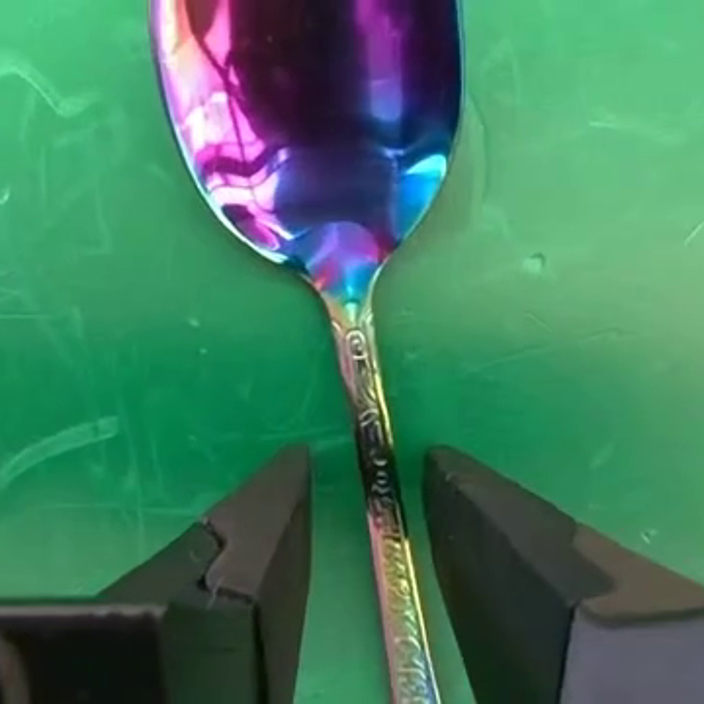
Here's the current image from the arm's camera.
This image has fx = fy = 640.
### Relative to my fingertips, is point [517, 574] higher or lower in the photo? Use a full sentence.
In the photo, point [517, 574] appears lower than the fingertips.

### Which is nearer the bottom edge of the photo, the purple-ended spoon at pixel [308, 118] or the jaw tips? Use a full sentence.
The jaw tips are nearer the bottom of the photo than the purple-ended spoon at pixel [308, 118].

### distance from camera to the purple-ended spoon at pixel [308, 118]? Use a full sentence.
From the viewpoint of this photo, the purple-ended spoon at pixel [308, 118] is 9.6 centimetres away.

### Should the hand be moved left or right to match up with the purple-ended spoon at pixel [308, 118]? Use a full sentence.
Measured against the claw, the purple-ended spoon at pixel [308, 118] lies left.

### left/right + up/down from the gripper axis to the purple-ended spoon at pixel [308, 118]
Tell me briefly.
The gripper should go 1.1 centimetres left and 5.7 centimetres up.

